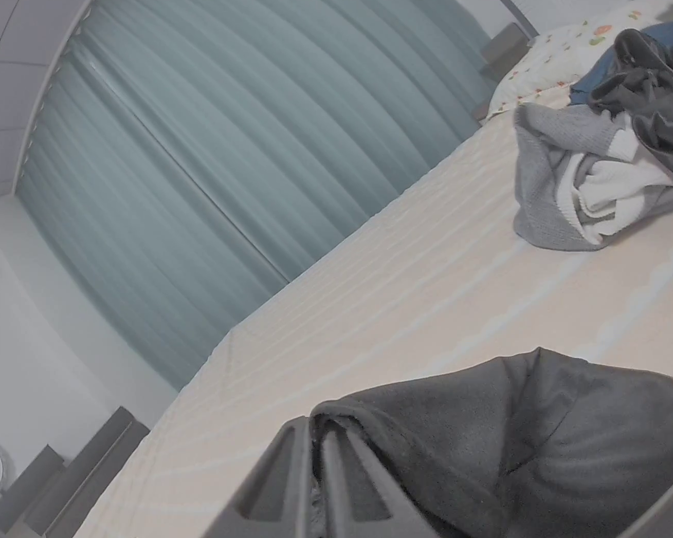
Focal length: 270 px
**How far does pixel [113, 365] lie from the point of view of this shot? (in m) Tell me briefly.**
Seen from the camera, pixel [113, 365] lies at a depth of 1.702 meters.

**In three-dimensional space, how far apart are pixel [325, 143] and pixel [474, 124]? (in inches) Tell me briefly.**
The real-world distance between pixel [325, 143] and pixel [474, 124] is approximately 30.3 inches.

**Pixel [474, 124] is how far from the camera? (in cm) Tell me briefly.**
Pixel [474, 124] has a depth from the camera of 120.2 centimeters.

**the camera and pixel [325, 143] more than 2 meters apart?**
no

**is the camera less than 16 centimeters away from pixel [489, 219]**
no

